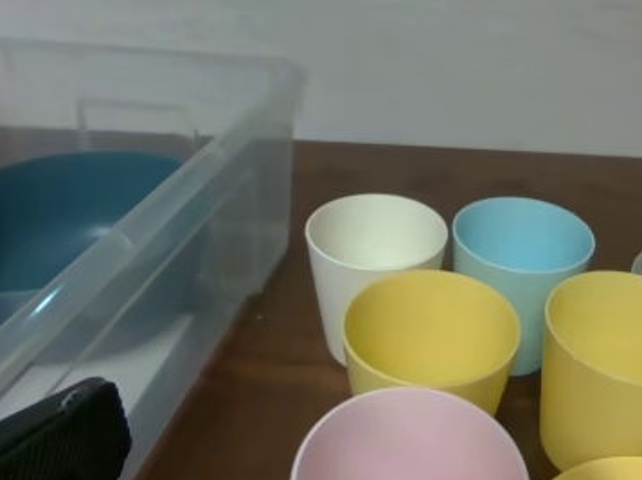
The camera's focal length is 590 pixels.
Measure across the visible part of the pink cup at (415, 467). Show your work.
Real span ≈ 7.4 cm
Opposite edges: (294, 467), (524, 467)
Span in the image = 524 − 294 = 230 px
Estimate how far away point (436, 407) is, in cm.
21.5
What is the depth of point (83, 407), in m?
0.084
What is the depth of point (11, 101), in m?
0.430
